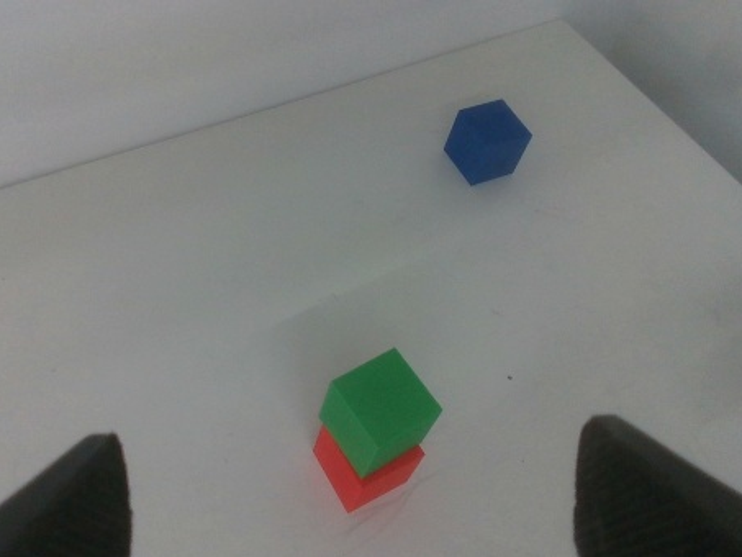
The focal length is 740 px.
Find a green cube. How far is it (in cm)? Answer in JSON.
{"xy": [379, 412], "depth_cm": 42.2}
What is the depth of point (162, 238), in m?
0.636
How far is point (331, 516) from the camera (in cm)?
50.8
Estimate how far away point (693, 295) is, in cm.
66.3
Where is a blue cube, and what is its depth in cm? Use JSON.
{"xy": [488, 138], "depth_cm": 67.7}
